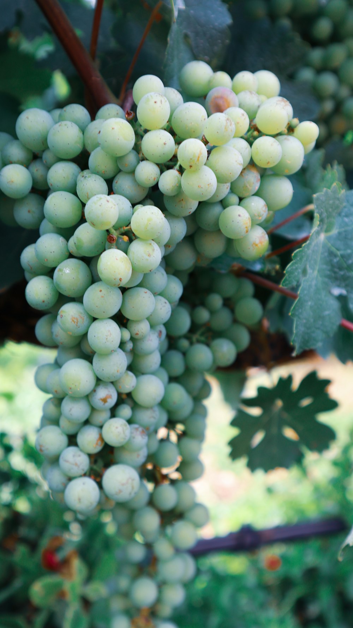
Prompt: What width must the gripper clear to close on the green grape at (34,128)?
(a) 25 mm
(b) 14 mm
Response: b

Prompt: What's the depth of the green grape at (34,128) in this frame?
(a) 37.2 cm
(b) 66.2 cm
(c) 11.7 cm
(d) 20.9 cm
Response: d

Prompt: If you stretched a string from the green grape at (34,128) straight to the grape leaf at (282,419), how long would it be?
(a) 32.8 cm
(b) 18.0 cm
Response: b

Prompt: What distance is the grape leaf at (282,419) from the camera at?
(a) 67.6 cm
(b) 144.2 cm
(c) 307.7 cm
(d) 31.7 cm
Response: d

